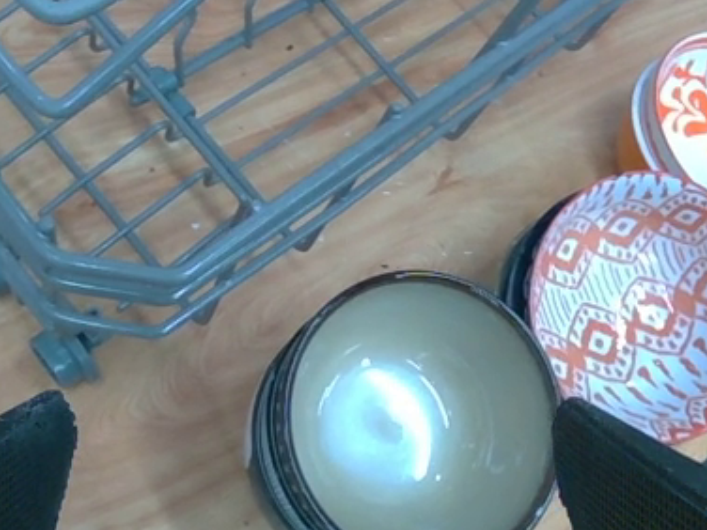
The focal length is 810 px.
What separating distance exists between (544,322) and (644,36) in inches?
10.58

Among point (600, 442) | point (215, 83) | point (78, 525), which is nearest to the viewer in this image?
point (600, 442)

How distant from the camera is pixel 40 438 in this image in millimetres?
127

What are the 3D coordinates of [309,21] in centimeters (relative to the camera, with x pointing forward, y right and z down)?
(47.6, -2.6, -14.0)

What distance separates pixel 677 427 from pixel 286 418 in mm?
180

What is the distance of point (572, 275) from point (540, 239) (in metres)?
0.04

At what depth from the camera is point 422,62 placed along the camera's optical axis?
1.601ft

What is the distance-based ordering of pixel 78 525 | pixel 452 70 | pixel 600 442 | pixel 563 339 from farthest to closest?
pixel 452 70 > pixel 563 339 > pixel 78 525 > pixel 600 442

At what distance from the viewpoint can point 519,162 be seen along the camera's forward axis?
1.581 ft

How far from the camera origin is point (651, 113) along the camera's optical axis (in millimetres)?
437

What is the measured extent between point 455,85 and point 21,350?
0.22 metres

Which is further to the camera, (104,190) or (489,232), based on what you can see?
(489,232)

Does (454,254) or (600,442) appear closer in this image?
(600,442)

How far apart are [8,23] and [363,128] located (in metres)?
0.20

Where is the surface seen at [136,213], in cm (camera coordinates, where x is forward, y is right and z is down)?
(39.9, -10.8, -2.5)

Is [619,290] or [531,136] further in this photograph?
[531,136]

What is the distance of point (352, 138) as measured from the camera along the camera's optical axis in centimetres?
45.4

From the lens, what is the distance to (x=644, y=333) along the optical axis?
0.40m

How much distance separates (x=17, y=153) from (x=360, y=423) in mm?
197

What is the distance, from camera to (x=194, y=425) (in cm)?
36.9

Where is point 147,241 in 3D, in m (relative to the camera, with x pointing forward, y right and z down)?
(0.394, -0.101, -0.011)

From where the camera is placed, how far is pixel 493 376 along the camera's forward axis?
0.33 m

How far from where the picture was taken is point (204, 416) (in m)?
0.37
